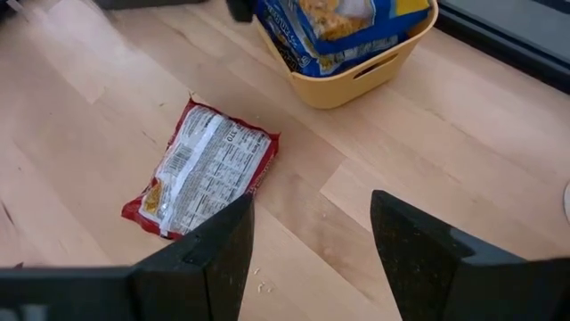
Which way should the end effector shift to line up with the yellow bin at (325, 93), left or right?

Right

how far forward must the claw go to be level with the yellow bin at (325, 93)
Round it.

About 0.18 meters

